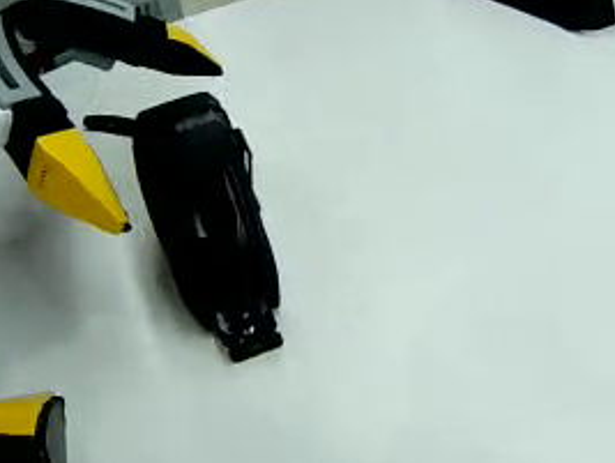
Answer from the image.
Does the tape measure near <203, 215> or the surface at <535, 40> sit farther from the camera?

the surface at <535, 40>

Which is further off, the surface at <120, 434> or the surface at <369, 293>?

the surface at <369, 293>

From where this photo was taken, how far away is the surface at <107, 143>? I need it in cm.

34.7 cm

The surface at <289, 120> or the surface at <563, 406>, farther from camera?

the surface at <289, 120>

